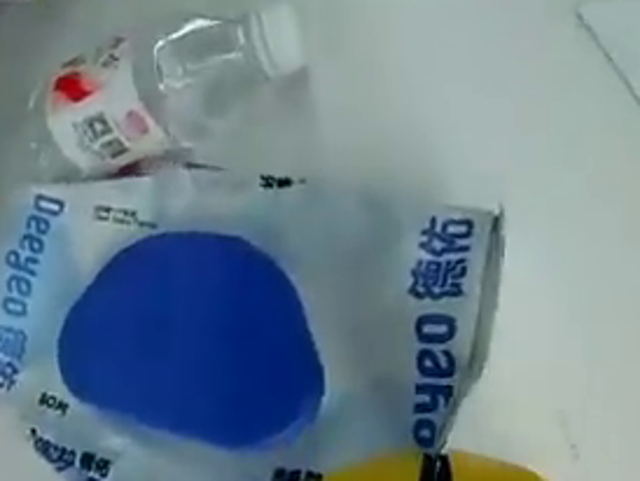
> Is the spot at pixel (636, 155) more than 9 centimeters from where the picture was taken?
Yes.
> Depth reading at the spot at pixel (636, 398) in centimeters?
Around 11.4 centimeters.
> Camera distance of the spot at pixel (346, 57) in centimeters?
Around 22.1 centimeters.
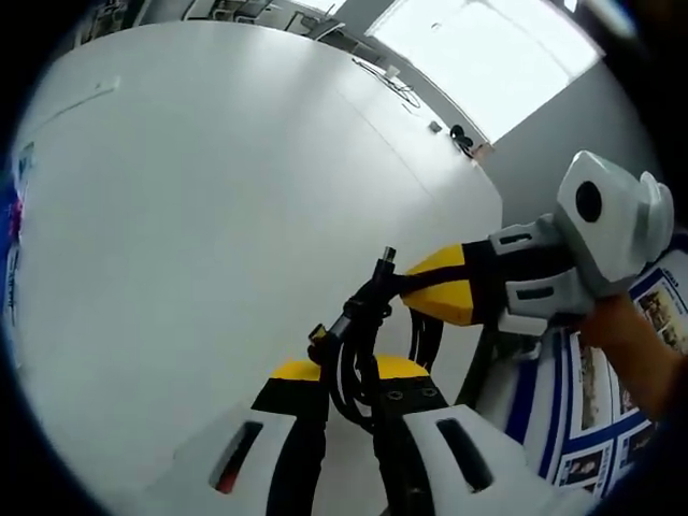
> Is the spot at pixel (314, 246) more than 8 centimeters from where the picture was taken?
Yes.
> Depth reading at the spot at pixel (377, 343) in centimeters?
Around 18.5 centimeters.
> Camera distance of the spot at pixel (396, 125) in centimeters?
Around 50.2 centimeters.
